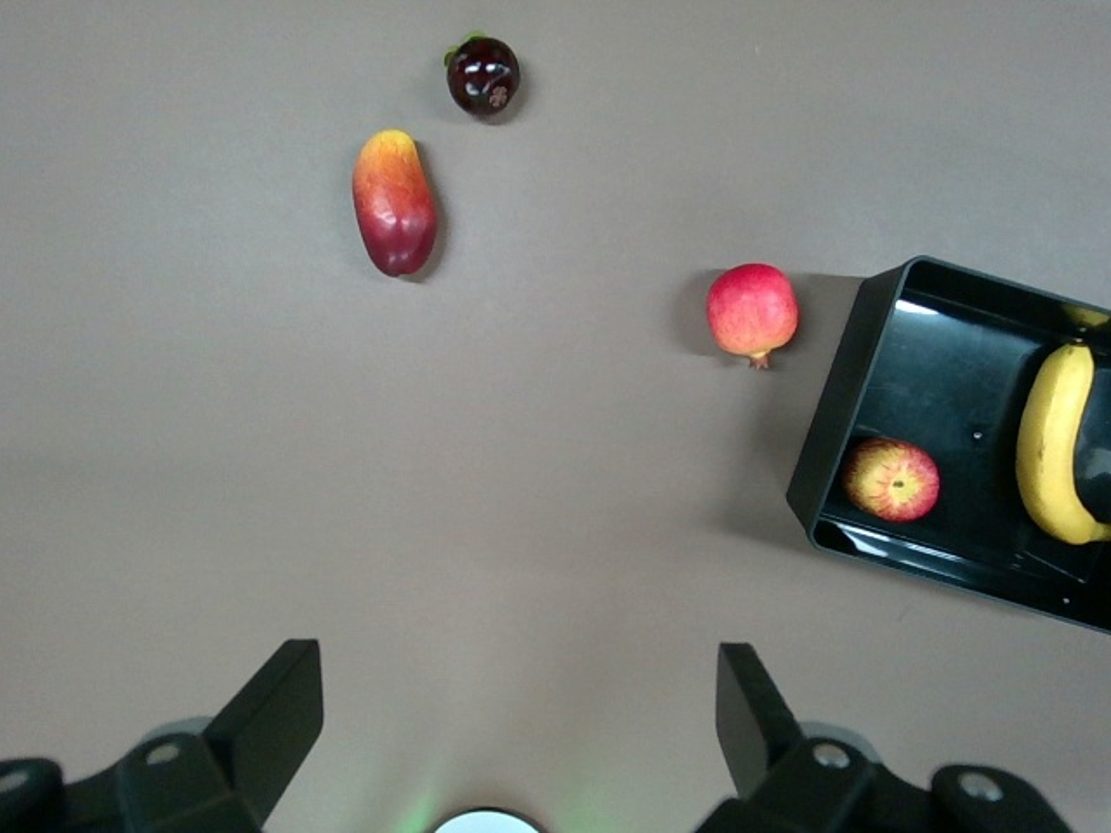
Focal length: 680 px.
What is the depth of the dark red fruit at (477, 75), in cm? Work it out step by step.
Actual size ≈ 6.0 cm
Edges: (447, 75), (519, 75)
Apparent size = 519 − 447 = 72 px
Distance from the camera = focal length × actual size ÷ apparent size = 680 × 6.0 ÷ 72 = 56.7 cm
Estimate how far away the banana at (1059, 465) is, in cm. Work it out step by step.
Actual size ≈ 16.7 cm
Edges: (1049, 356), (1067, 541)
Apparent size = √((1067 − 1049)² + (541 − 356)²) = 186 px
Distance from the camera = focal length × actual size ÷ apparent size = 680 × 16.7 ÷ 186 = 61.1 cm
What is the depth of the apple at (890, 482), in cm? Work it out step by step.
Actual size ≈ 6.7 cm
Edges: (876, 514), (908, 443)
Apparent size = √((908 − 876)² + (514 − 443)²) = 78 px
Distance from the camera = focal length × actual size ÷ apparent size = 680 × 6.7 ÷ 78 = 58.4 cm
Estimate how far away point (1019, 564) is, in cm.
64.2
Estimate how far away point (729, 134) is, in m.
0.59
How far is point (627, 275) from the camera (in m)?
0.61
